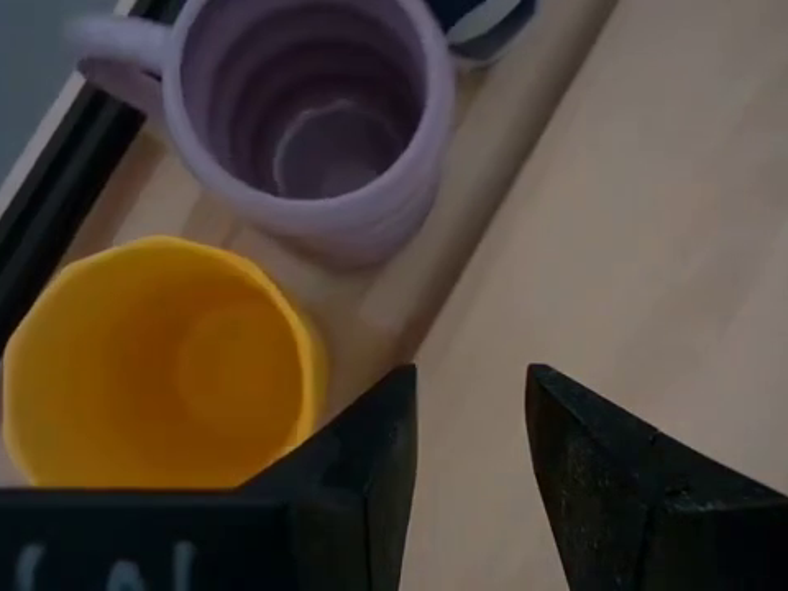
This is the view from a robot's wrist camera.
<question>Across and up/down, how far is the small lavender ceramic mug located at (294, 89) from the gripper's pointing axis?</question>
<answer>6.0 cm left, 6.2 cm up</answer>
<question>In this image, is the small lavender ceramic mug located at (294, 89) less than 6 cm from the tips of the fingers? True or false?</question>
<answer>False</answer>
